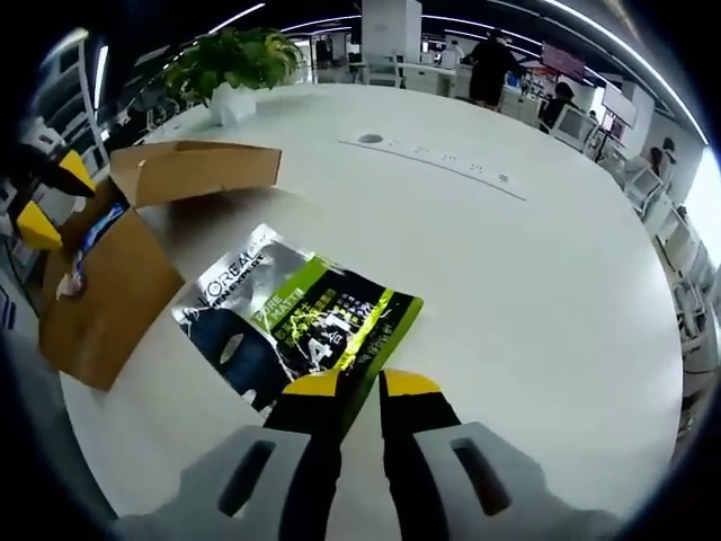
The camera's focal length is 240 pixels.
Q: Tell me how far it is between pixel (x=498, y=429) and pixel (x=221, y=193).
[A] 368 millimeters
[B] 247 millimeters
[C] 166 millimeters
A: A
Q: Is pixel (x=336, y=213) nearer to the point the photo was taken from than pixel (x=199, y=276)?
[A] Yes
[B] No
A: B
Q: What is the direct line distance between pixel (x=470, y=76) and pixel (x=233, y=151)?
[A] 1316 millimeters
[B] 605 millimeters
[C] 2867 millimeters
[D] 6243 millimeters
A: C
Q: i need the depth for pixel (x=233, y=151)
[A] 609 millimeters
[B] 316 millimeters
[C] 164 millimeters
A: C
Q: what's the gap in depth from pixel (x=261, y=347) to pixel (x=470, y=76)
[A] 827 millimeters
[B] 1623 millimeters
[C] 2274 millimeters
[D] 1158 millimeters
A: B
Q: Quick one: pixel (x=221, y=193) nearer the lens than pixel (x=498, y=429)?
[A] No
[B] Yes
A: A
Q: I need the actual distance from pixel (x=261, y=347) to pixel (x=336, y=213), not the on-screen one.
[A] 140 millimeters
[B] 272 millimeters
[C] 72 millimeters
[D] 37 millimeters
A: A
